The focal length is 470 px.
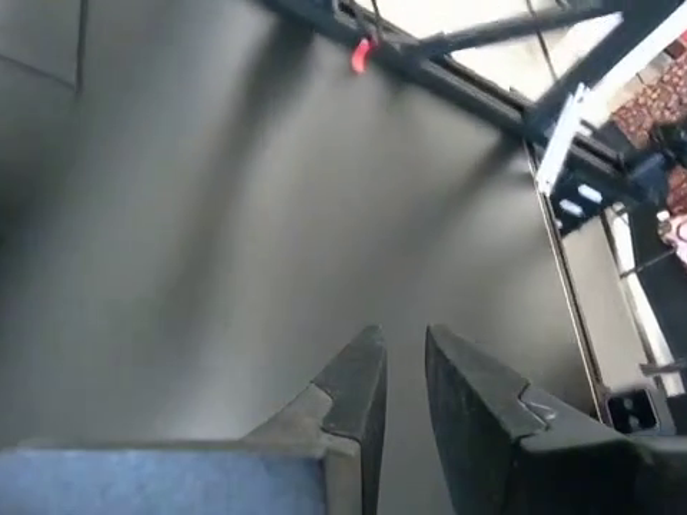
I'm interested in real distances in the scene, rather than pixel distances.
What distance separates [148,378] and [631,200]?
86.8cm

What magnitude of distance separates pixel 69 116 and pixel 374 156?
0.271 meters

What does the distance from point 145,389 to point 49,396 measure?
0.046 m

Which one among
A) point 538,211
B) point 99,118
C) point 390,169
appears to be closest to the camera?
point 99,118

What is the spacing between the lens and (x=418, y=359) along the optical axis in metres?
0.369

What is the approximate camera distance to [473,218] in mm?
516

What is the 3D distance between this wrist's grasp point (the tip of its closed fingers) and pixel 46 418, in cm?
21.9

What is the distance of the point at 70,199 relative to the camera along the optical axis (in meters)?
0.303

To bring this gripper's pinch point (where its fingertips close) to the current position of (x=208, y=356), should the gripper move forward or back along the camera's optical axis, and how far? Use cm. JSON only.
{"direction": "forward", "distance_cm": 18.3}

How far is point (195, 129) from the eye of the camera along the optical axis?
1.257ft

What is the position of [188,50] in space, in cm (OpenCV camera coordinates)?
(-14.0, -18.8, 42.7)

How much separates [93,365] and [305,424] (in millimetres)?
243

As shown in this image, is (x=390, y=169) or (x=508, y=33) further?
(x=508, y=33)

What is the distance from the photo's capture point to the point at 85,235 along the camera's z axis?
29.6 centimetres

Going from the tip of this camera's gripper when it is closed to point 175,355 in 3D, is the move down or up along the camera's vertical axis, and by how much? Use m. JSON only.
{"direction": "down", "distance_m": 0.039}

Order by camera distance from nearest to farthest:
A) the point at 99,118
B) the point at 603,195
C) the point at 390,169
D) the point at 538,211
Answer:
the point at 99,118
the point at 390,169
the point at 538,211
the point at 603,195

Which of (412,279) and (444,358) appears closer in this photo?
(444,358)

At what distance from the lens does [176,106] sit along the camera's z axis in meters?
0.387

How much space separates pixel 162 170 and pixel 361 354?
0.306 metres

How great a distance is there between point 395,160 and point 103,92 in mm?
278

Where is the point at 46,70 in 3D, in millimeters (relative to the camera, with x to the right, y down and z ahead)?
(-216, -136, 346)

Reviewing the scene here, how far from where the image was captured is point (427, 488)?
12.40 inches

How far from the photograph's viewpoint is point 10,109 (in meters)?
0.316

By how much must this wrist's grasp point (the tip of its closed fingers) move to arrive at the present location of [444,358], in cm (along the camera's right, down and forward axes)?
(0.4, -0.1, -2.3)

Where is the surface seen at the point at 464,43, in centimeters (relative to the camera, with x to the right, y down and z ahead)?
(16.6, -29.3, 62.8)

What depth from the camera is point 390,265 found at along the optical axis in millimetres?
410
